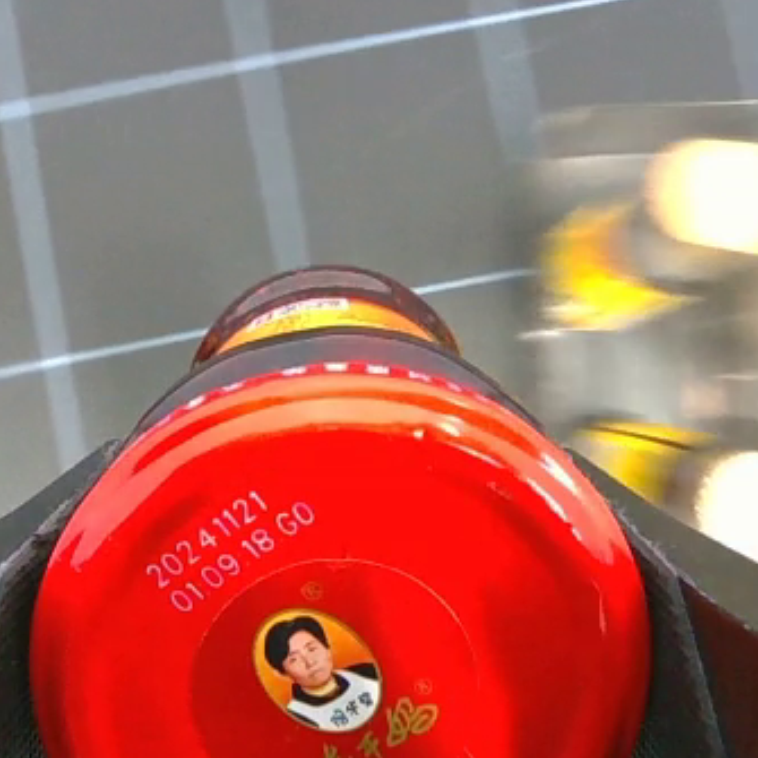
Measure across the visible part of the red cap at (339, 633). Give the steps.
True span ≈ 6.2 cm
Edge pixels: (35, 633), (645, 633)
Apparent span = 645 - 35 = 610 px
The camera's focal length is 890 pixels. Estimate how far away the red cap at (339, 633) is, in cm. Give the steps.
Depth = focal length * true span / apparent span = 890 * 6.2 / 610 = 9.0 cm
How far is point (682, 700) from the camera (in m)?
0.090
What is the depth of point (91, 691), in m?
0.089
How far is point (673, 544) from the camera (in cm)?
10.3
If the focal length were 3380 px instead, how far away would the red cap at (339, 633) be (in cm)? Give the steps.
Depth = focal length * true span / apparent span = 3380 * 6.2 / 610 = 34.4 cm
